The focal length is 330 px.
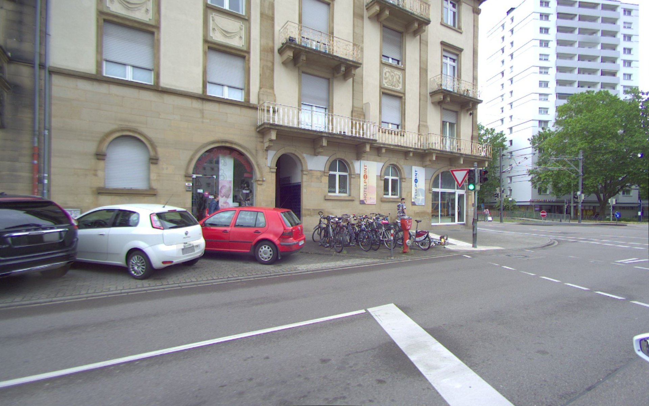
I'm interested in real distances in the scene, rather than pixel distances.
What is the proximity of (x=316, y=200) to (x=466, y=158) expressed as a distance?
12005 mm

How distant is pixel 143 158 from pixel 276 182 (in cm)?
701

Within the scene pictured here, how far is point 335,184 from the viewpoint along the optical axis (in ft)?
56.0

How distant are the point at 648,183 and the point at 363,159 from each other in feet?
204

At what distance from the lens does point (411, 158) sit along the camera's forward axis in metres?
19.7

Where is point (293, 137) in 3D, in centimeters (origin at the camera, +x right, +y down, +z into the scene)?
(-157, -303, 1547)

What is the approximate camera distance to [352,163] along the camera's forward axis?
17241mm

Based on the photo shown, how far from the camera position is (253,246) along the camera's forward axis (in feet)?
28.9

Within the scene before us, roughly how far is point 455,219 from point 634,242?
9089 mm

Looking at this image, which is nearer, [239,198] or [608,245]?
[608,245]

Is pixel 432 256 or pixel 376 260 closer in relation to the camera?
pixel 376 260

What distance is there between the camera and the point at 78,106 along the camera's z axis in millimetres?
11178

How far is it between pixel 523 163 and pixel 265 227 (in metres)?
78.4

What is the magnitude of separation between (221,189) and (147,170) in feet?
9.33

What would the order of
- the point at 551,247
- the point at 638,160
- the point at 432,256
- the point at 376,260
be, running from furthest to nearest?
the point at 638,160 > the point at 551,247 > the point at 432,256 > the point at 376,260

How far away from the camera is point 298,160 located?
620 inches

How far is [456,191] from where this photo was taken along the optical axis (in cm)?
2235

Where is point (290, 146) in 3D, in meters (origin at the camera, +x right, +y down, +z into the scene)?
(-1.68, -2.63, 15.40)

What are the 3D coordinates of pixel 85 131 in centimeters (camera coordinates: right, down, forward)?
(-817, -240, 1124)

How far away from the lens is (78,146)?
36.6 ft

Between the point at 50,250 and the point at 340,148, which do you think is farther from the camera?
the point at 340,148

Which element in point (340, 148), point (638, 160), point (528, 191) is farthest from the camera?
point (528, 191)

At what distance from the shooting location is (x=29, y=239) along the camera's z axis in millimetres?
5855
